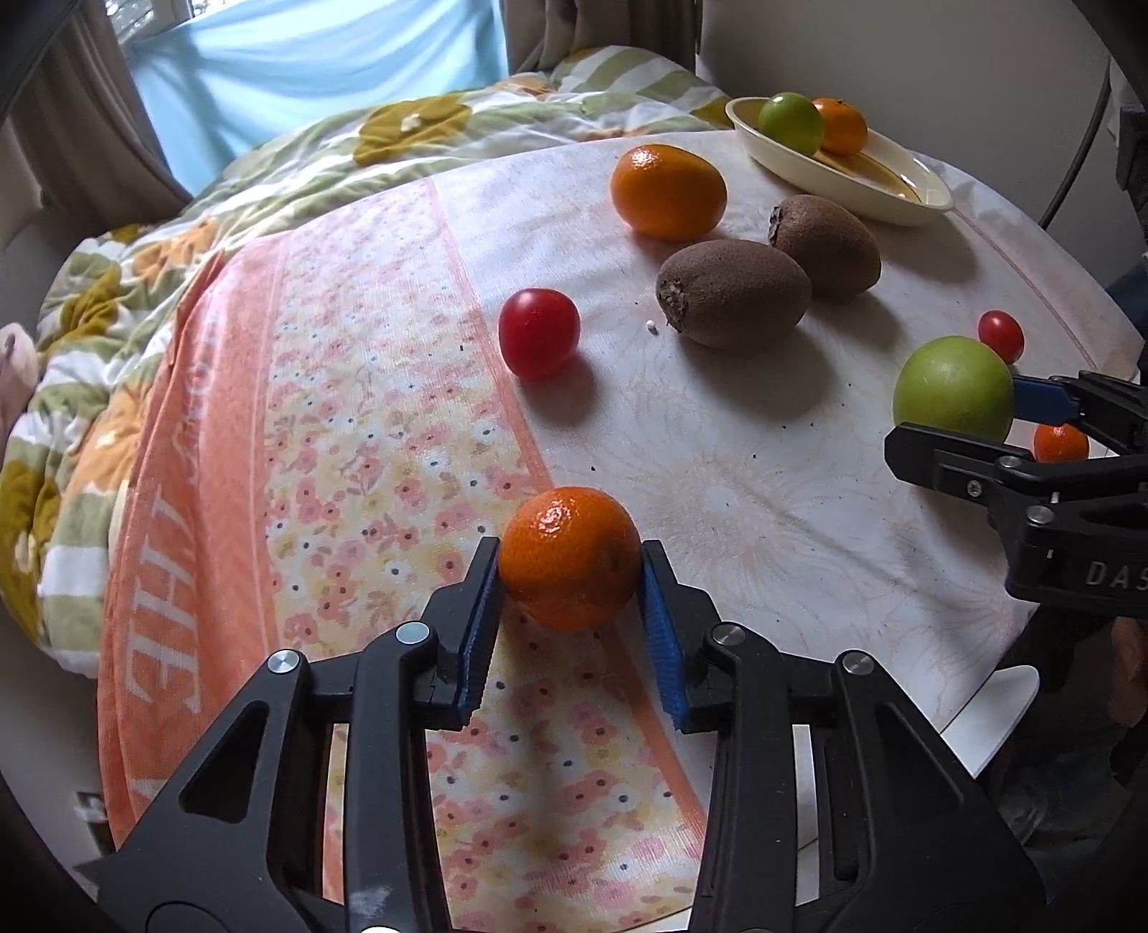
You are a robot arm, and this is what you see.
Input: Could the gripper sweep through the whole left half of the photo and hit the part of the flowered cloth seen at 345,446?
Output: yes
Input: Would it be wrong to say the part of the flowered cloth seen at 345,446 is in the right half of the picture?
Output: yes
